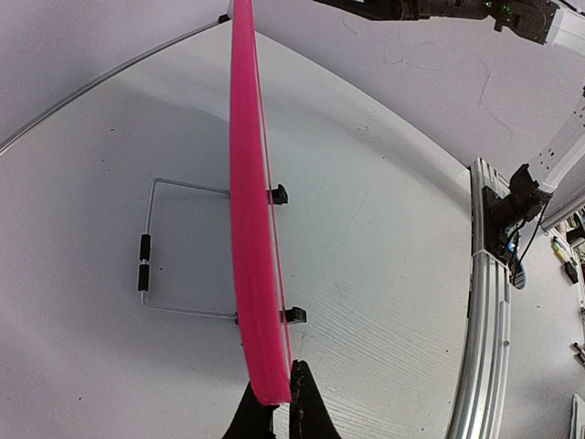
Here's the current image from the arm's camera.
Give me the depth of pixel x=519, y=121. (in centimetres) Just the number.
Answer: 56.6
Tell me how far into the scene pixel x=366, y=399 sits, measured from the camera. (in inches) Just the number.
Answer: 12.0
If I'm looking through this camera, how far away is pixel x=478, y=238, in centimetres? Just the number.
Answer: 53.5
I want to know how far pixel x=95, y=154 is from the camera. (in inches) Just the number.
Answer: 13.7
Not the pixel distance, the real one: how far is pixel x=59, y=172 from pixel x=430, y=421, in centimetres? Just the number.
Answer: 56.8
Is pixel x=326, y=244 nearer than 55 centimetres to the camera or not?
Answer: Yes.
